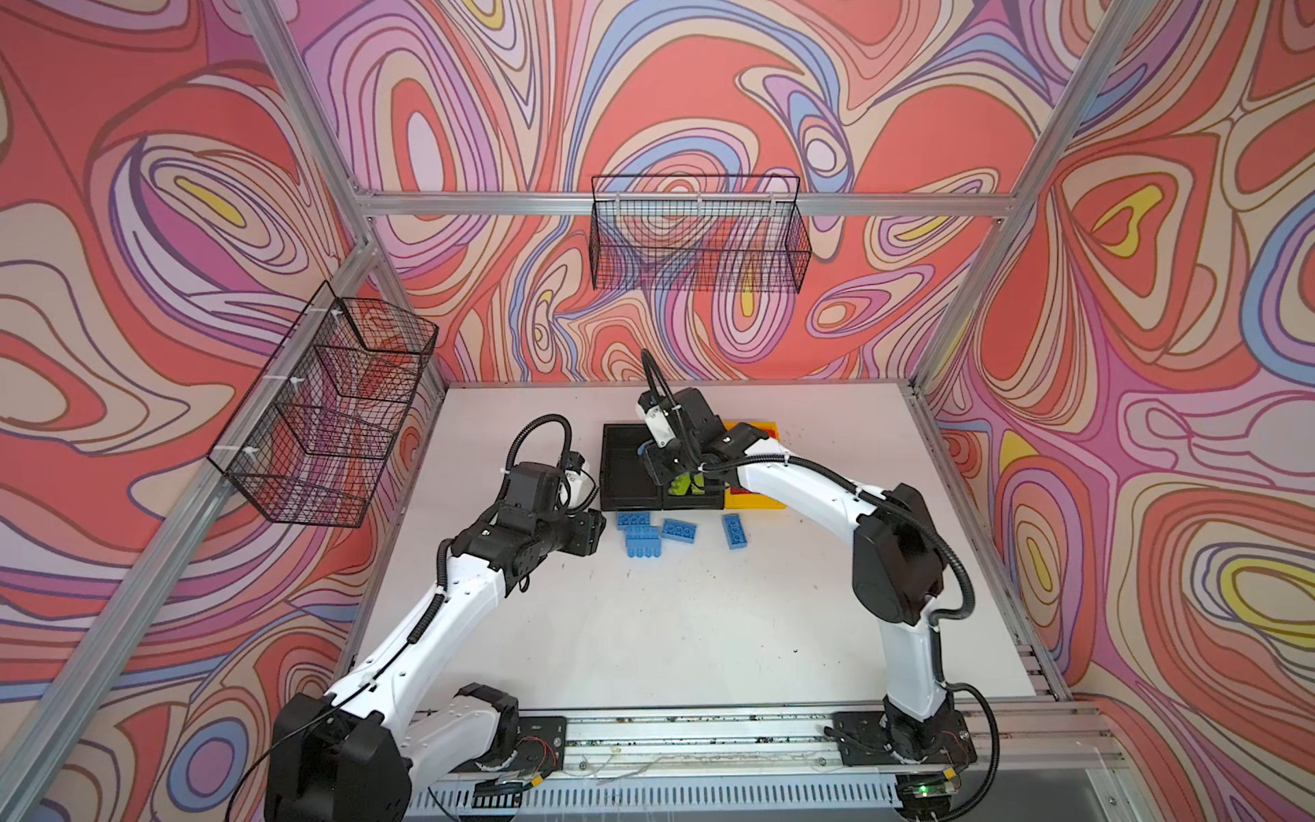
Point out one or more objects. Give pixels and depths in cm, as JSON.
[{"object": "blue lego brick", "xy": [736, 538], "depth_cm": 95.6}]
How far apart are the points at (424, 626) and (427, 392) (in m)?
0.89
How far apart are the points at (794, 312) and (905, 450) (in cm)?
40.3
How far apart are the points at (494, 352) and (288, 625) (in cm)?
68.2
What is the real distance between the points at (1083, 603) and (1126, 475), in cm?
23.2
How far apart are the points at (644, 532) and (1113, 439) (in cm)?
75.2
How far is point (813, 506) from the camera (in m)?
0.58
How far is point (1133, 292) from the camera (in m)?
0.71
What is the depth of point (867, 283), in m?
1.08
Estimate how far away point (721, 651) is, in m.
0.84
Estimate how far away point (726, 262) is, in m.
1.05
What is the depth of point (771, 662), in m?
0.83
